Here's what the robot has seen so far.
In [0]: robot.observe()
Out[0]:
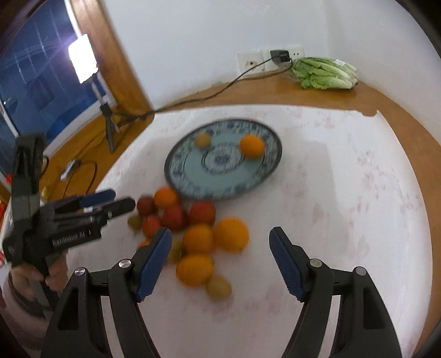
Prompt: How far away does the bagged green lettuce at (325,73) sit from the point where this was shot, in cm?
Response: 32.0 cm

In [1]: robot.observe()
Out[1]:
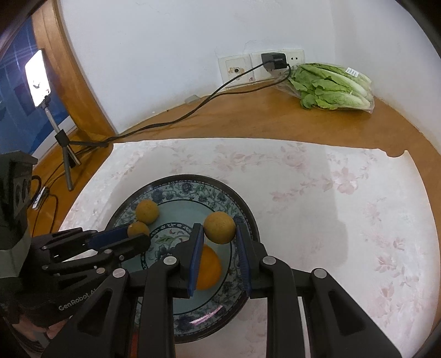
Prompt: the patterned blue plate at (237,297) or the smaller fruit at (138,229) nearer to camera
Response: the patterned blue plate

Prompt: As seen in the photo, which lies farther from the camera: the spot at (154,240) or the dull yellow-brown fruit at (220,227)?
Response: the spot at (154,240)

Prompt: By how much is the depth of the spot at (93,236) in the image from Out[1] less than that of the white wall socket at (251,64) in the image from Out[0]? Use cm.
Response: 33.7 cm

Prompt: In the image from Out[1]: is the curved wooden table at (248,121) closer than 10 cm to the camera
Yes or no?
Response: no

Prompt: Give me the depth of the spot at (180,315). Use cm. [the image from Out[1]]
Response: 10.8 cm

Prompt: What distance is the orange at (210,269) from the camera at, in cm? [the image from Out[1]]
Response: 11.3 cm

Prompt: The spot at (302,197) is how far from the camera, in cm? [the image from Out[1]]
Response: 16.0 cm

